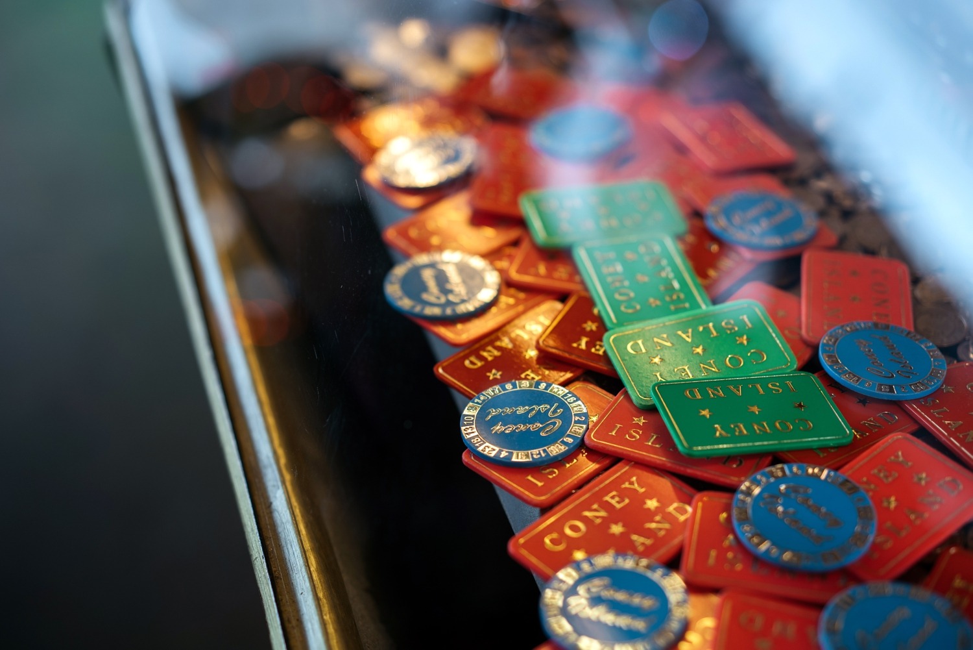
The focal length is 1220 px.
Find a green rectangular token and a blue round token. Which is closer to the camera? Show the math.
Green rectangular token: pixel (698, 347), depth ~ 34.1 cm
Blue round token: pixel (804, 517), depth ~ 28.8 cm
Depths: 28.8 < 34.1
Closer: blue round token
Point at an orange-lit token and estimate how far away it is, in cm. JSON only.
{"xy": [608, 521], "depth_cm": 29.8}
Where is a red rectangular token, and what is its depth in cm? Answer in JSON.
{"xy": [661, 447], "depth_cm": 31.4}
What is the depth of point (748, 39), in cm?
47.8
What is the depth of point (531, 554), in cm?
29.4
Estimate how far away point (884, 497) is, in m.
0.296
